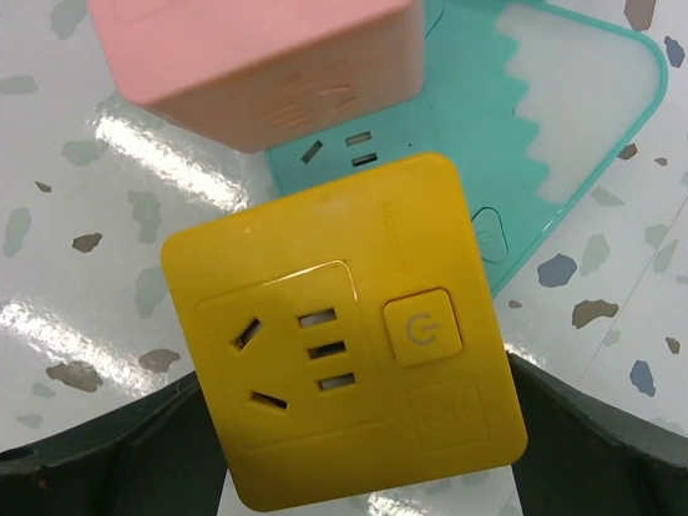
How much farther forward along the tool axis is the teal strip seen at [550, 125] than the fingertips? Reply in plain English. In the gripper's forward direction, the gap from the tips to the teal strip seen at [550, 125] measures 0.045 metres.
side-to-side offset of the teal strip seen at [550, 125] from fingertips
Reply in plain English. The horizontal offset in the image from the tool tip to the teal strip seen at [550, 125] is 0.051 metres to the right.
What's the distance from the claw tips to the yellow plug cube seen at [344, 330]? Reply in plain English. The distance separating the yellow plug cube seen at [344, 330] from the fingertips is 0.062 metres.
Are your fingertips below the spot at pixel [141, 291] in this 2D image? Yes.
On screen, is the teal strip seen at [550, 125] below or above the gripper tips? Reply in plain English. The teal strip seen at [550, 125] appears above the gripper tips in the photo.
